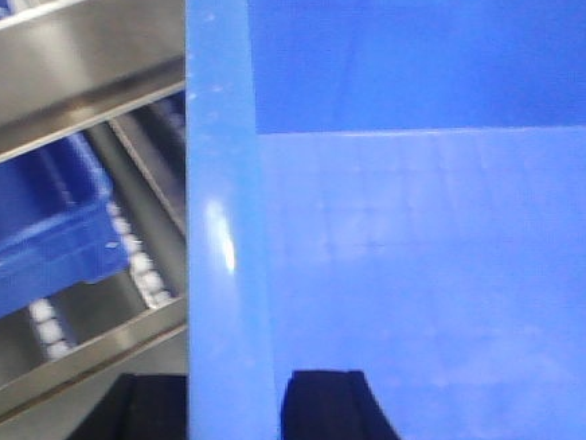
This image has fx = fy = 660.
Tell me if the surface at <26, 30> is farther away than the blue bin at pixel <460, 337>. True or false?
True
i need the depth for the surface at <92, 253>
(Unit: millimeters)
854
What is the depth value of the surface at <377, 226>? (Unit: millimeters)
311
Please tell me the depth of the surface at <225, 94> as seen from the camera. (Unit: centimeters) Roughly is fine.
11
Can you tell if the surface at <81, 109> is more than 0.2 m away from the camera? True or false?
True
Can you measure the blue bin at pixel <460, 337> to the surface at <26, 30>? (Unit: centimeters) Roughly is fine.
28
